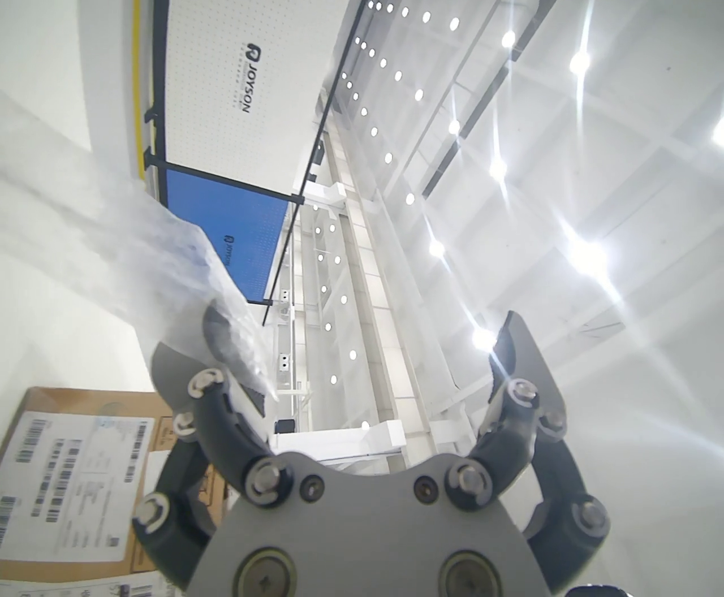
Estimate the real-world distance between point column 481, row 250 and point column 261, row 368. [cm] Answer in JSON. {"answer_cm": 567.3}
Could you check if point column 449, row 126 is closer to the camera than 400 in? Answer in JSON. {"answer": true}
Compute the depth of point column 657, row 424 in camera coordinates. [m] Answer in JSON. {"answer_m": 2.958}
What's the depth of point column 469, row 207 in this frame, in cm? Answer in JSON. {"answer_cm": 550.5}
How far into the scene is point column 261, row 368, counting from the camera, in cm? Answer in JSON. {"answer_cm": 10.0}
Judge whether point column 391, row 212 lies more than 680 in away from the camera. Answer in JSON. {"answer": false}
